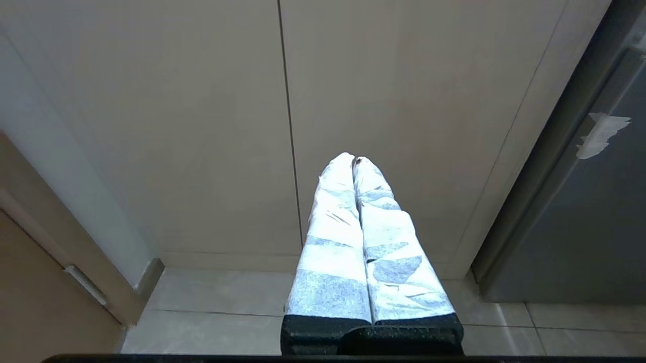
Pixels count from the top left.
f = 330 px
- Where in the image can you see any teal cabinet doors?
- I can't find the teal cabinet doors in this picture.
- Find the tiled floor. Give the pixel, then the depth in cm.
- x=221, y=312, 116.9 centimeters
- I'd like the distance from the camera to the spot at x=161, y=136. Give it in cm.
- 88.9 centimeters from the camera.
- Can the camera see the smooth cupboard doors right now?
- Yes.
